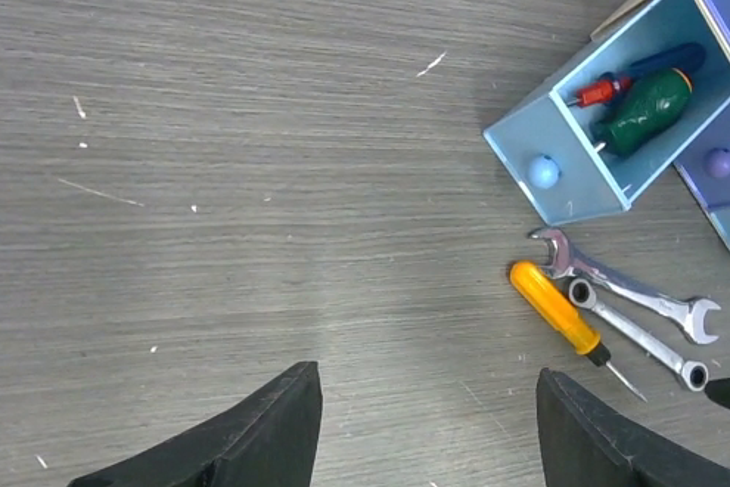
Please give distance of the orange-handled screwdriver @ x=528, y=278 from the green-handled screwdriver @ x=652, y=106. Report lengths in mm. In the real scene, the orange-handled screwdriver @ x=528, y=278 and the green-handled screwdriver @ x=652, y=106 are separated by 128 mm, point to point.
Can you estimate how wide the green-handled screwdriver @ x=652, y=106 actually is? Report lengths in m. In reality, the green-handled screwdriver @ x=652, y=106 is 0.030 m wide.
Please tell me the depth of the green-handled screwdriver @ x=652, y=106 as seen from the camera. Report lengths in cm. The green-handled screwdriver @ x=652, y=106 is at a depth of 34.9 cm.
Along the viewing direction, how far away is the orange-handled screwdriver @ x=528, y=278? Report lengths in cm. The orange-handled screwdriver @ x=528, y=278 has a depth from the camera of 35.1 cm.
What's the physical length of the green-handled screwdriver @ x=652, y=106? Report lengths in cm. The estimate for the length of the green-handled screwdriver @ x=652, y=106 is 6.2 cm.
